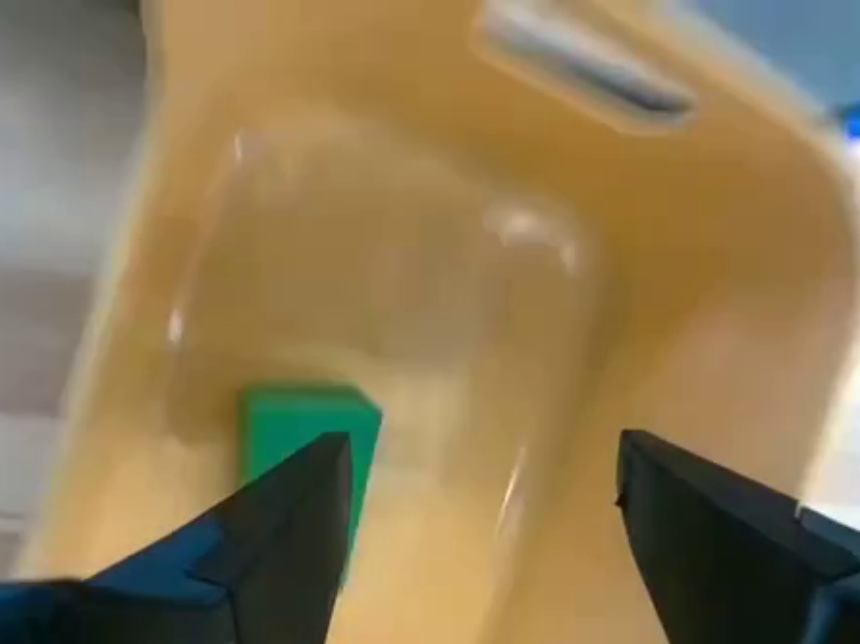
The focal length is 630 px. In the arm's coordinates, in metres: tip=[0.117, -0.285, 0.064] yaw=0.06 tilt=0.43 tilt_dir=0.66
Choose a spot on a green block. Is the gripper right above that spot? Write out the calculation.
Green block: pixel (294, 411)
Going straight down, the gripper lands at: (381, 387)
Offset right in the picture ≈ -0.027 m
Offset up in the picture ≈ 0.000 m
Picture right, in the arm's axes = (cos(yaw), sin(yaw)) = (cos(0.06), sin(0.06)) = (0.998, 0.060)
Picture up, in the arm's axes = (-sin(yaw), cos(yaw)) = (-0.060, 0.998)
Move = offset right · picture right + offset up · picture up = -0.027 · (0.998, 0.060) + 0.000 · (-0.060, 0.998) = (-0.027, -0.002) m
Target = tip + move = (0.117, -0.285) + (-0.027, -0.002) = (0.090, -0.287) m
Length of the move = √((-0.027)² + (-0.002)²) = 0.027 m
Lined up (within 0.02 m)? 0.027 ≥ 0.02, so no
